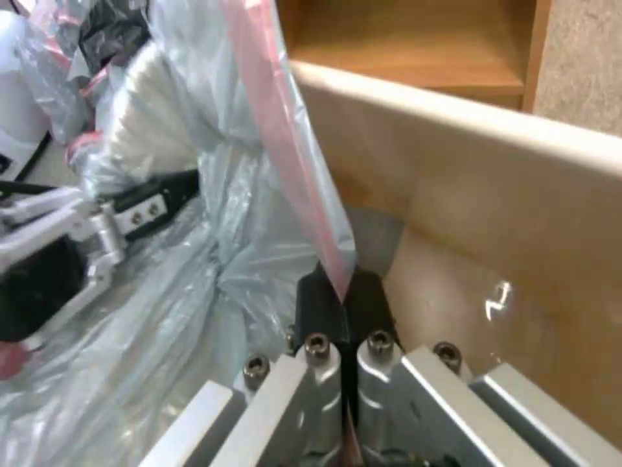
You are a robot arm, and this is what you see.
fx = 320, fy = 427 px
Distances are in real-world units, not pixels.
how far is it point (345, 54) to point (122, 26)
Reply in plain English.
Best guess: 64.7 centimeters.
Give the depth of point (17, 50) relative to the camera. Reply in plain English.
Approximately 88.1 centimeters.
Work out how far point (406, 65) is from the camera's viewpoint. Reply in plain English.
Estimated at 45.7 centimeters.
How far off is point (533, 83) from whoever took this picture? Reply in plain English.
That's 37.1 centimeters.
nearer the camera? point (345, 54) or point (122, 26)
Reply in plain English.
Pretty sure it's point (345, 54).
